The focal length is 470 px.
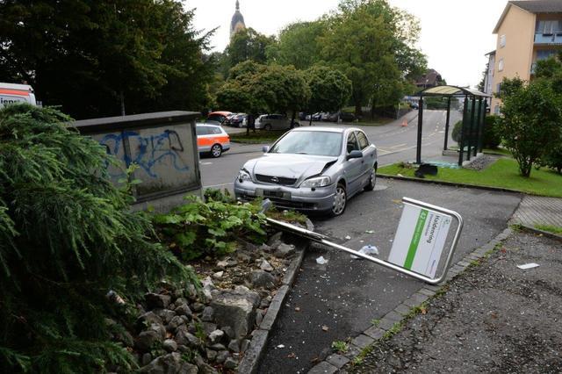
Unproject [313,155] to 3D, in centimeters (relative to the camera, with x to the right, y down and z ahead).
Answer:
(66, -62, 930)

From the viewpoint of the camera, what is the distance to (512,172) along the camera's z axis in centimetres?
1702

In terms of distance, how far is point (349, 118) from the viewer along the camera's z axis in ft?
202

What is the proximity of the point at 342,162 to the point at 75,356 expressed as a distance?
742 cm

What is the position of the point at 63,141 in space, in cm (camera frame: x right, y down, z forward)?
(-134, -28, 286)

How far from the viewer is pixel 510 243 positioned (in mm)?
7633

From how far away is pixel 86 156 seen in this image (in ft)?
9.58

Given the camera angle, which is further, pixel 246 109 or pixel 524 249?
pixel 246 109

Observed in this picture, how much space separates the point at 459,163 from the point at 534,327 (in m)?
13.9

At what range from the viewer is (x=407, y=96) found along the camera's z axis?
68.9 m

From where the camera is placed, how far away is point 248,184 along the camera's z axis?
8.59 m

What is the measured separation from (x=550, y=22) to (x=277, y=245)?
5754cm

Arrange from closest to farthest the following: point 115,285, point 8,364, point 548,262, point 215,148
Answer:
point 8,364 < point 115,285 < point 548,262 < point 215,148

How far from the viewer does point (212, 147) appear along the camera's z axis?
75.4 feet

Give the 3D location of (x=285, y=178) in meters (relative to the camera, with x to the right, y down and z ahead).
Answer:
(0.09, -0.15, 8.41)

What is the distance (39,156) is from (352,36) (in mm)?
61857

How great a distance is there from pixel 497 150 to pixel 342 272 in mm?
24875

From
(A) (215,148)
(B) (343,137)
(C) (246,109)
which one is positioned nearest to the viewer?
(B) (343,137)

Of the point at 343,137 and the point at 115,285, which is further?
the point at 343,137

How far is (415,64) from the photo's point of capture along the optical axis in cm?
7169

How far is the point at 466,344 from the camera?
4.34m

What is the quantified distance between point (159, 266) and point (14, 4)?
47.4ft

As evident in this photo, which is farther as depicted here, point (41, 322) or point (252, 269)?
point (252, 269)
